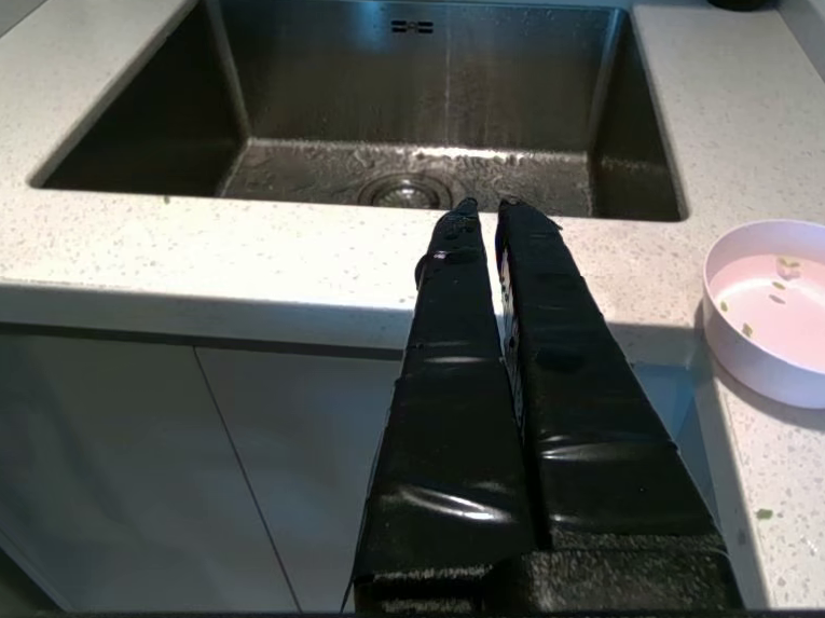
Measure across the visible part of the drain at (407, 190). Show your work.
True span ≈ 10.9 cm
Edge pixels: (363, 188), (450, 192)
Span in pixels = √((450 − 363)² + (192 − 188)²) = 87 px
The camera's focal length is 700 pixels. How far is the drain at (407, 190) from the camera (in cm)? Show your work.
Depth = focal length × true span ÷ span in pixels = 700 × 10.9 ÷ 87 = 87.7 cm
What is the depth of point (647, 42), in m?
0.704
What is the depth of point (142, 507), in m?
0.700
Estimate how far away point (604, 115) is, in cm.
85.0
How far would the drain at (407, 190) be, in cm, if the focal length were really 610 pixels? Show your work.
Depth = focal length × true span ÷ span in pixels = 610 × 10.9 ÷ 87 = 76.4 cm
